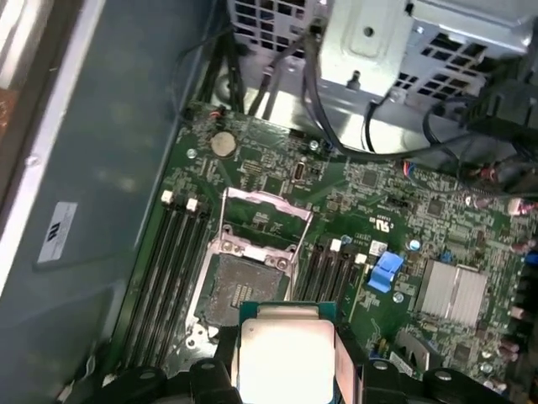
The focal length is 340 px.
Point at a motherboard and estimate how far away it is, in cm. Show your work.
Location: (264, 215)
Edge pixels: (145, 232), (516, 343)
Apparent size = √((516 − 145)² + (343 − 232)²) = 387 px
Real size ≈ 31.1 cm
Distance = focal length × real size ÷ apparent size = 340 × 31.1 ÷ 387 = 27.3 cm
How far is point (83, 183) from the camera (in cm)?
17.2
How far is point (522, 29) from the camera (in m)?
0.199
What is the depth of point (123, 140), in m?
0.199
